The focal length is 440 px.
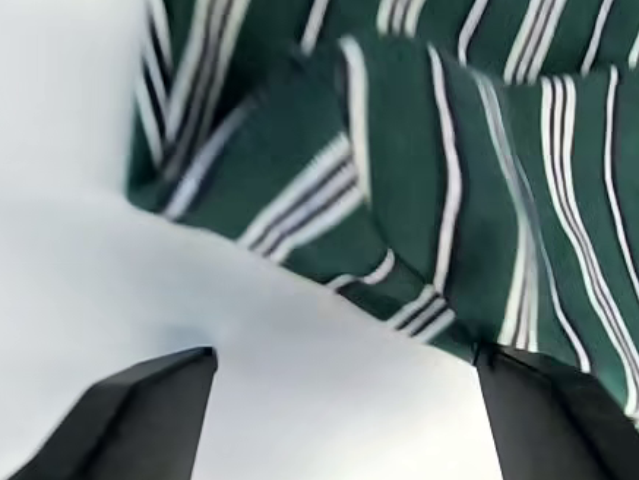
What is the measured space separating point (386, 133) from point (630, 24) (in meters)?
0.093

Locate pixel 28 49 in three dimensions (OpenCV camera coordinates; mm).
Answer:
(-56, -36, 97)

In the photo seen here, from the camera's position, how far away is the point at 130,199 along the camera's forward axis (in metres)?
0.099

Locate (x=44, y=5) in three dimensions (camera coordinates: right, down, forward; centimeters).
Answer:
(-5.3, -4.5, 9.8)

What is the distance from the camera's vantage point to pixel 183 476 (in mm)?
82

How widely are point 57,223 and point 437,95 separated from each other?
0.083m

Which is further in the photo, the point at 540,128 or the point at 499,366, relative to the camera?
the point at 540,128

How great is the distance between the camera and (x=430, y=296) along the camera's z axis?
100 millimetres

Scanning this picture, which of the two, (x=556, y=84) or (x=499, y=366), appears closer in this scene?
(x=499, y=366)

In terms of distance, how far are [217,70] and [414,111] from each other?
41 mm

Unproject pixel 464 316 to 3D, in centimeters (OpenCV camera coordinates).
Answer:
(3.2, 1.7, 9.6)

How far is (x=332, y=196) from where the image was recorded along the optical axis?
0.095 meters

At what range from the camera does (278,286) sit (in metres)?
0.106

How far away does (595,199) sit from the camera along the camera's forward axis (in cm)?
12.6

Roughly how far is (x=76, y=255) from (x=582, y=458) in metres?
0.100

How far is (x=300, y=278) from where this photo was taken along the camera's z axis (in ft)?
0.351

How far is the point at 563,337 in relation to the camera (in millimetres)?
112

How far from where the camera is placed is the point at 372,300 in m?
0.101

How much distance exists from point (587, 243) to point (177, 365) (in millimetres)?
115

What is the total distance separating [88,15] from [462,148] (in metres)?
0.080
